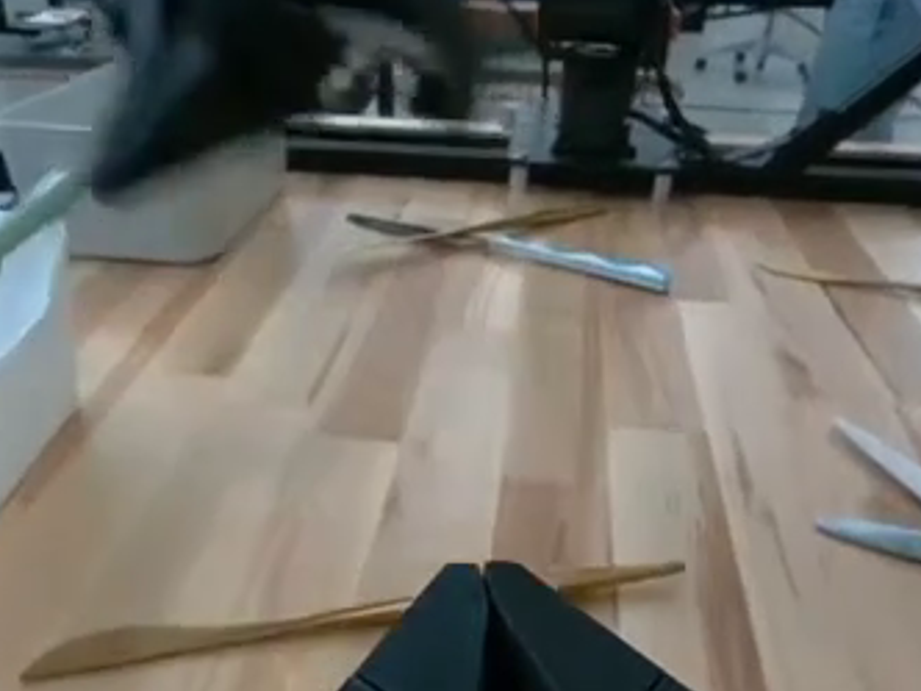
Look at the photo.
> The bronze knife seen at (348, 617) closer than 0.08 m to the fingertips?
No.
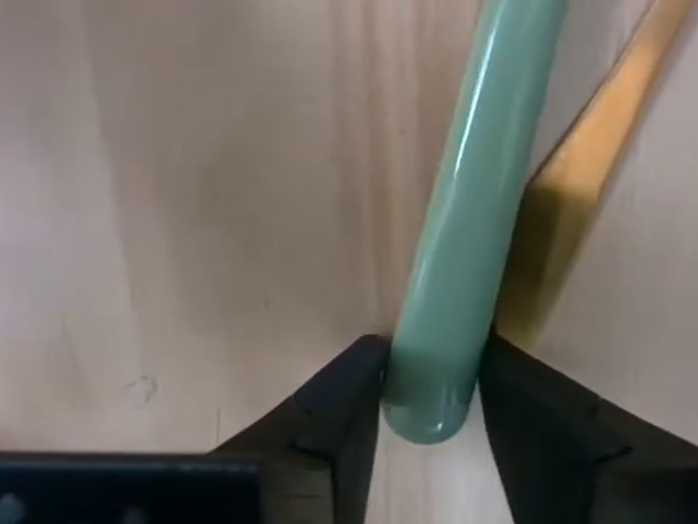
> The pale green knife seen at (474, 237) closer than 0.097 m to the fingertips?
Yes.
